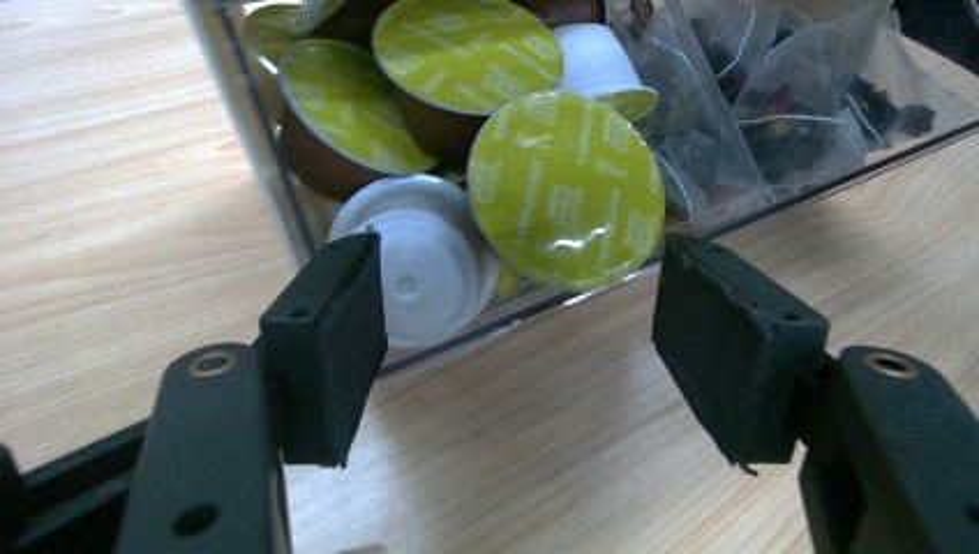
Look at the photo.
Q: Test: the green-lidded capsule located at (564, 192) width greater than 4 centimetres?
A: yes
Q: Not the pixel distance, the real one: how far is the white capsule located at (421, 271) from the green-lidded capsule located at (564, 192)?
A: 4.0 centimetres
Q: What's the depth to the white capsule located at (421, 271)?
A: 12.1 centimetres
